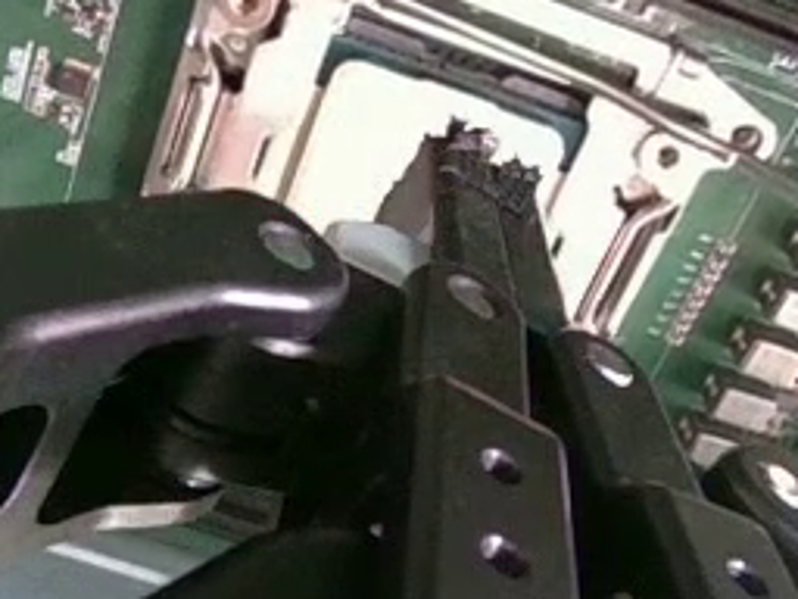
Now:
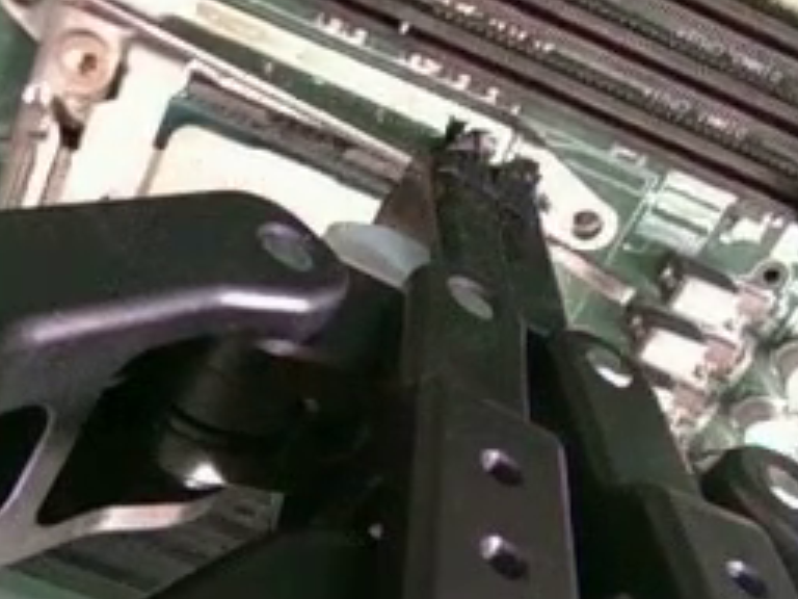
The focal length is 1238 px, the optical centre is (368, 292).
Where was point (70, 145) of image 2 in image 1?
[231, 88]
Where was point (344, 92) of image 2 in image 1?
[502, 19]
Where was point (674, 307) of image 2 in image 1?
out of view
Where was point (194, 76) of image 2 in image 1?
[355, 10]
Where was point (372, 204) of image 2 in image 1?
[535, 129]
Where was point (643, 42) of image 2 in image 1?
out of view
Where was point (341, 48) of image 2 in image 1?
out of view
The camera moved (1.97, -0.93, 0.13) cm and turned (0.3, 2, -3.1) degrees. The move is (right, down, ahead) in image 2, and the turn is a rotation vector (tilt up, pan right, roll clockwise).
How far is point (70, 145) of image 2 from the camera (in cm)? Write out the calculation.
Match in image 1: (231, 88)
Lens distortion: small
Corrected for the turn = (231, 88) rotated by (-0.3, -2, 3.1) degrees = (198, 85)
Disparity in x = 198 - 70 = 128 px
Pixels from centre = 198 - 368 = -170 px
Depth = (focal length · move right - pixels from centre · move ahead) / disparity = (1238 · 1.97 - (-170) · 0.13) / 128 = (2438.86 - (-22.1)) / 128 = 2460.96 / 128 = 19.2 cm
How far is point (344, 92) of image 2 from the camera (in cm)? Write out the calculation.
Match in image 1: (502, 19)
Lens distortion: small
Corrected for the turn = (502, 19) rotated by (-0.3, -2, 3.1) degrees = (473, 33)
Disparity in x = 473 - 344 = 129 px
Pixels from centre = 473 - 368 = 105 px
Depth = (focal length · move right - pixels from centre · move ahead) / disparity = (1238 · 1.97 - 105 · 0.13) / 129 = (2438.86 - 13.65) / 129 = 2425.21 / 129 = 18.8 cm
